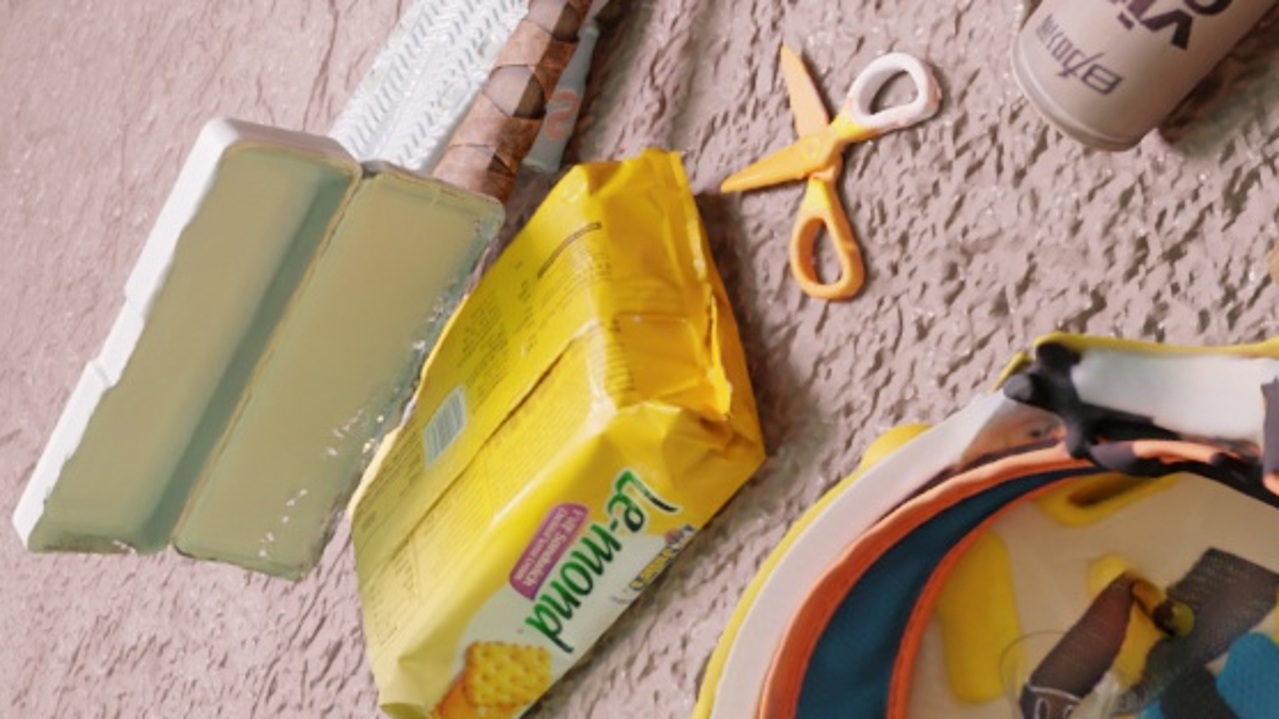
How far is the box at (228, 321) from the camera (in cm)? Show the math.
Opposite edges: (330, 138), (125, 554)
Physical size: about 18.7 cm
Apparent size = sqrt((330 - 125)^2 + (554 - 138)^2) = 464 px
Focal length: about 2110 px
Depth = focal length * physical size / apparent size = 2110 * 18.7 / 464 = 85.0 cm
